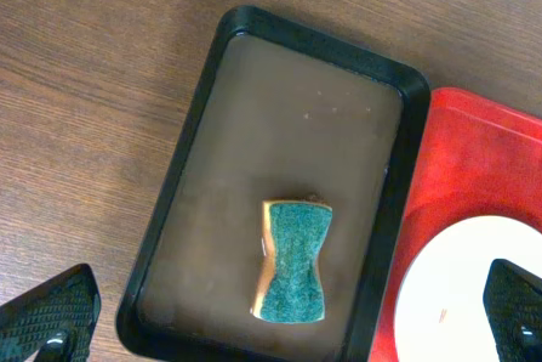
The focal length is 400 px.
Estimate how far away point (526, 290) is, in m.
0.08
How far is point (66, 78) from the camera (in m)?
0.32
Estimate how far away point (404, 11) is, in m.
0.39
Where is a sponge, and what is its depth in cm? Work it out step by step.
Location: (289, 303)
Edges: (287, 322), (296, 201)
Size in pixels = √((296 - 287)² + (322 - 201)²) = 121 px
Real size ≈ 9.1 cm
Distance = focal length · real size / size in pixels = 400 · 9.1 / 121 = 30.1 cm
